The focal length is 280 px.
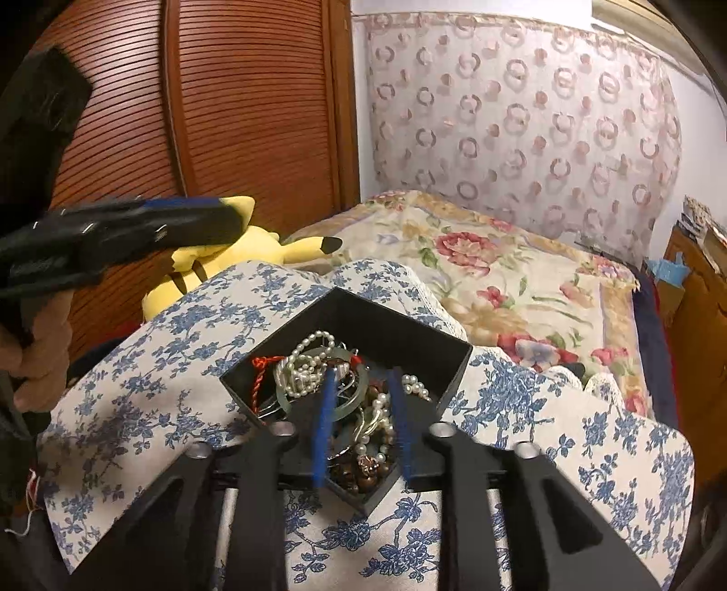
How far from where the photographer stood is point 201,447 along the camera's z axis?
2.41 inches

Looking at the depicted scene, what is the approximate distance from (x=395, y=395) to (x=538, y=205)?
2005mm

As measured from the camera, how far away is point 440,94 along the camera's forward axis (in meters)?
1.469

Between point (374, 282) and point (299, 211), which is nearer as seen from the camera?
point (374, 282)

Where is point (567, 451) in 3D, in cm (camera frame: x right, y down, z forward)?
(16.5, 11.6, 15.7)

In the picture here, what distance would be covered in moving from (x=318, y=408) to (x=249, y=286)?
31.3 centimetres

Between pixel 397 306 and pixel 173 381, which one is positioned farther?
pixel 397 306

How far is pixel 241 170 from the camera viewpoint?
32.27 inches

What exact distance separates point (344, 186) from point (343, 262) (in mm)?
629

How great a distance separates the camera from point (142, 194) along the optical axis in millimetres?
586

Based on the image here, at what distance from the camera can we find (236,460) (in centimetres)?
6.3

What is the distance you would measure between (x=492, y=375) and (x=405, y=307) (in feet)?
1.501

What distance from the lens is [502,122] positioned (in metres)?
1.366

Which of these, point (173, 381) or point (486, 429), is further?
point (173, 381)

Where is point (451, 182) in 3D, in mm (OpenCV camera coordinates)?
(654, -908, 1834)

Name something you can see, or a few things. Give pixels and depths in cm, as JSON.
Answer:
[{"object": "box", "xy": [411, 334], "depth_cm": 21.0}]

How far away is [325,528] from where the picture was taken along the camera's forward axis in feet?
0.461

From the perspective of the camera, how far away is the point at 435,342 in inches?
7.85
